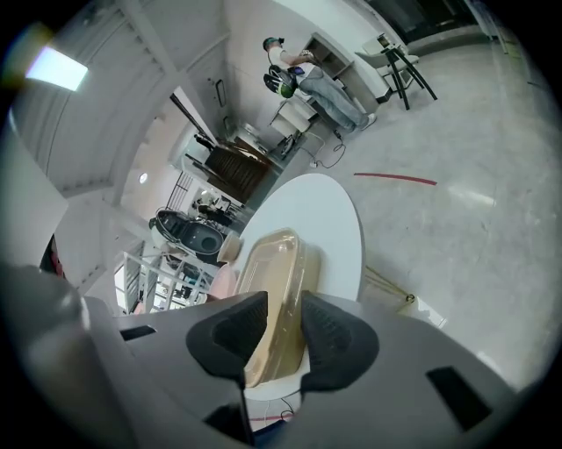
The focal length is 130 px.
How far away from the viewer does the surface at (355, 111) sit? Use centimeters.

The depth is 134.1 cm.

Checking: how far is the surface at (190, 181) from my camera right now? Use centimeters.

It's 670.6 cm away.

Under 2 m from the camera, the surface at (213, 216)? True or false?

false

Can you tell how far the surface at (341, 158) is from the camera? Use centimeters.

The camera is 155.2 cm from the surface at (341, 158).

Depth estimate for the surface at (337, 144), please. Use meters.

Depth: 1.807 m.

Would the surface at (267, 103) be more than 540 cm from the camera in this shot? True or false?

false

